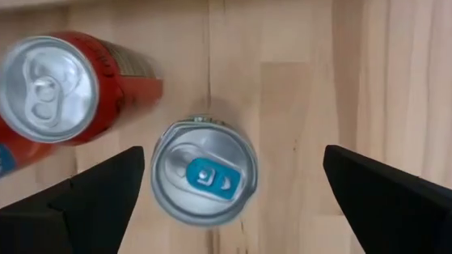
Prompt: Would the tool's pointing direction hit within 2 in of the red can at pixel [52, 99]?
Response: No

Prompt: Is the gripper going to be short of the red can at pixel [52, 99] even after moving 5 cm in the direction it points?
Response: No

